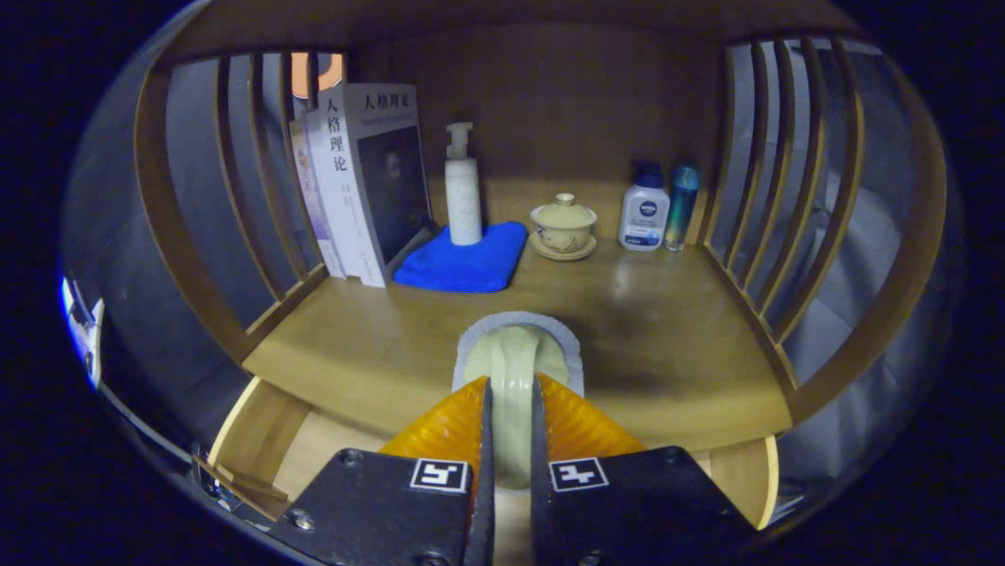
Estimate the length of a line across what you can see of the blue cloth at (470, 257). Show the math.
True size ≈ 13.9 cm
Endpoints: (406, 257), (518, 257)
Apparent size = 518 - 406 = 112 px
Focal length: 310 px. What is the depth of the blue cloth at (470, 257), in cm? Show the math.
Distance from the camera = focal length * true size / apparent size = 310 * 13.9 / 112 = 38.5 cm
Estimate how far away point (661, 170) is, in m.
0.386
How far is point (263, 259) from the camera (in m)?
0.252
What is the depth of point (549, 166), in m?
0.417
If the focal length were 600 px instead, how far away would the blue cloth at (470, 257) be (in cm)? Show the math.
Distance from the camera = focal length * true size / apparent size = 600 * 13.9 / 112 = 74.5 cm
